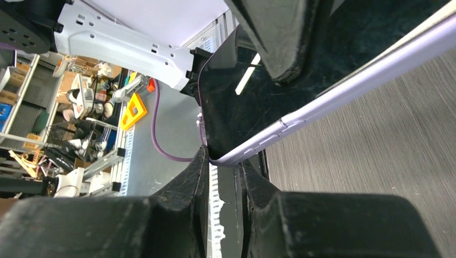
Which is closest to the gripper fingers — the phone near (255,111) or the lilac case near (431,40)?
phone
